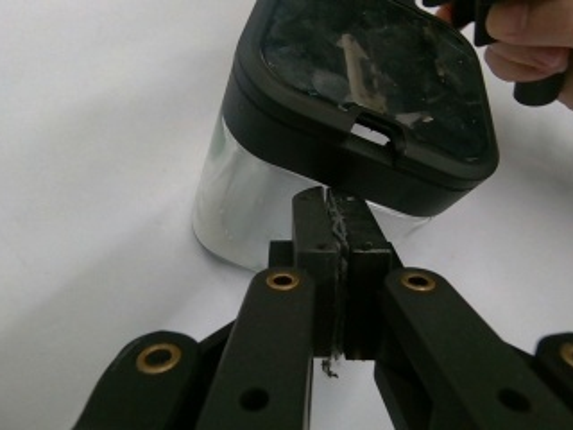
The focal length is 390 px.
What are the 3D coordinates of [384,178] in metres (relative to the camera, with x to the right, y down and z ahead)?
(0.025, -0.009, 0.099)

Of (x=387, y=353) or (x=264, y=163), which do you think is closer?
(x=387, y=353)

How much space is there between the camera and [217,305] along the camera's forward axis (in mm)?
147

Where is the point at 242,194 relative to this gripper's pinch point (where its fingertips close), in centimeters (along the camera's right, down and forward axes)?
(-2.4, -0.8, 1.1)

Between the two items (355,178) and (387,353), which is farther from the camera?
(355,178)

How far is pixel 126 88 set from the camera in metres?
0.186

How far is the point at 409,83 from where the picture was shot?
0.105m

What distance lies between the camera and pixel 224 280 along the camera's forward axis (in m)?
0.153

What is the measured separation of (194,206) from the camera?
0.528 feet

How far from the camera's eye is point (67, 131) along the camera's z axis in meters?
0.164

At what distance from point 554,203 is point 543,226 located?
0.094 feet

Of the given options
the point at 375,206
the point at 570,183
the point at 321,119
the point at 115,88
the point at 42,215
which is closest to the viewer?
the point at 321,119

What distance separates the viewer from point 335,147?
0.307 ft

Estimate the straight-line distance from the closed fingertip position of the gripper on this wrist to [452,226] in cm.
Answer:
12.9

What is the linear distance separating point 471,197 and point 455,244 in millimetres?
41

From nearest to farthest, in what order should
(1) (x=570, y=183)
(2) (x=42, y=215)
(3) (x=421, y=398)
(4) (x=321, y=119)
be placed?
(3) (x=421, y=398) < (4) (x=321, y=119) < (2) (x=42, y=215) < (1) (x=570, y=183)

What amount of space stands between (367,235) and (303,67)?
0.043 metres

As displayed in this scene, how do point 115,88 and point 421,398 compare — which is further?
point 115,88

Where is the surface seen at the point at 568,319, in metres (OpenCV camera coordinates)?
(0.150, 0.056, 0.205)

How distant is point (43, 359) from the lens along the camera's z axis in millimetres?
120

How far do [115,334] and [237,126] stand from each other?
0.084 metres

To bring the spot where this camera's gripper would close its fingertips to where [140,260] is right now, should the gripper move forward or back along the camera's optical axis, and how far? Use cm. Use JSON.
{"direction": "forward", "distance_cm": 3.4}

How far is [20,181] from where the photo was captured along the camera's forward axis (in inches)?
5.76

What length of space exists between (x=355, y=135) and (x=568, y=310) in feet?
0.629

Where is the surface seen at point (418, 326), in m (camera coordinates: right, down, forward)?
(0.021, 0.018, 0.062)

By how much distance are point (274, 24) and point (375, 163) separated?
0.043 m

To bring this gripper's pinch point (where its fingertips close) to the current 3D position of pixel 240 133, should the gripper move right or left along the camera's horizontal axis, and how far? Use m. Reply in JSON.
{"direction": "left", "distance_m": 0.021}
